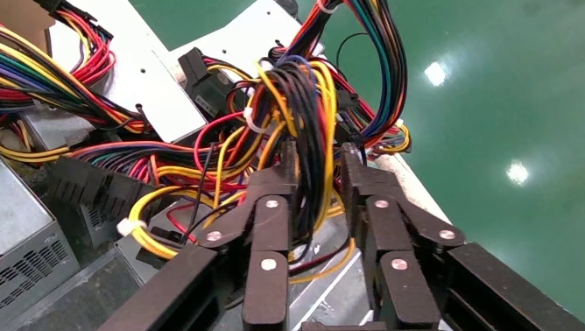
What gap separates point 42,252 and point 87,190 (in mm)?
61

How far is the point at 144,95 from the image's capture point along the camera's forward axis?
23.4 centimetres

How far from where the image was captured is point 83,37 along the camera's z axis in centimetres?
22.9

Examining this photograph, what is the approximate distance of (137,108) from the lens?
229mm

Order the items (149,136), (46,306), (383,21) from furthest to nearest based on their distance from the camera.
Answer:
(46,306)
(149,136)
(383,21)

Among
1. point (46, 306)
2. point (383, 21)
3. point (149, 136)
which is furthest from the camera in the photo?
point (46, 306)

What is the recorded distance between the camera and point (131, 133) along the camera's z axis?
0.738 ft

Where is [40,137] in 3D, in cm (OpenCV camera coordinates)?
(-13.4, -1.5, 20.1)

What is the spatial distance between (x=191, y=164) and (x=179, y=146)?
0.014m

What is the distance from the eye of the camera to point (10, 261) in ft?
0.626

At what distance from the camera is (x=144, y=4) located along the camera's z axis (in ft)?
4.068

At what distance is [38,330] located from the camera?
313 mm

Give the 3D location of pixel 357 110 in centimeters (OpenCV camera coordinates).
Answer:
(4.4, -3.7, 25.9)

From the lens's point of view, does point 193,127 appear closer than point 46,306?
Yes

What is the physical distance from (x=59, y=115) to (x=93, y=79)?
2.7 centimetres

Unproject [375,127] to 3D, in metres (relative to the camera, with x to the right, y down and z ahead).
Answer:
(0.046, -0.021, 0.213)

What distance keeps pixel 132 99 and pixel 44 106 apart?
0.046 meters

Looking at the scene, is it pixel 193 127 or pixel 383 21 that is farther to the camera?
pixel 193 127

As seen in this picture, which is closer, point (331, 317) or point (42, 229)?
point (42, 229)

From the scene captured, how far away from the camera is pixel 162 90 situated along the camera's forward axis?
0.785ft

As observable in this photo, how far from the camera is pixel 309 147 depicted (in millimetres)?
151

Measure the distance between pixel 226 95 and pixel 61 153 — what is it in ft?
0.344

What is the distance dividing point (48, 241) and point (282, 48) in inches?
7.71
